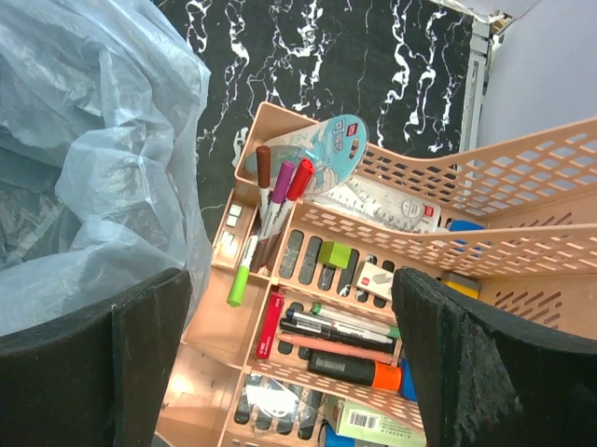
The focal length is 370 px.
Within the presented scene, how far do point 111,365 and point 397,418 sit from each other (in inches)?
11.87

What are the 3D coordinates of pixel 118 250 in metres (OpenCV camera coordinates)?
(-0.066, 0.009, 0.134)

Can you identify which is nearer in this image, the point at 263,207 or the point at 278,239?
the point at 263,207

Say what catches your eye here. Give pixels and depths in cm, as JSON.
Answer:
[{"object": "orange organiser", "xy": [308, 228], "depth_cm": 43.3}]

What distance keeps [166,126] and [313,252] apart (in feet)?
0.98

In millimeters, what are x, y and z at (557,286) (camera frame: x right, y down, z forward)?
(241, 55, 338)

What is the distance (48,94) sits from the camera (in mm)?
156

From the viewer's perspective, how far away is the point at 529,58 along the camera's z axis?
1.663 ft

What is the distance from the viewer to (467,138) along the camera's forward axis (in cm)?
51.8

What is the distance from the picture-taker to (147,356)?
103mm

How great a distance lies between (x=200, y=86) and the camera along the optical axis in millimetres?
159

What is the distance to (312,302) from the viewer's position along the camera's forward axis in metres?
0.42

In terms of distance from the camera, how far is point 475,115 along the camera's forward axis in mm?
529

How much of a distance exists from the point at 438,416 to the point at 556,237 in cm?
21.7

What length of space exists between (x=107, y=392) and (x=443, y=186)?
1.328 feet

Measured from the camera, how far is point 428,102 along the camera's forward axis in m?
0.51

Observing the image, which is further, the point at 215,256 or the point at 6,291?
the point at 215,256
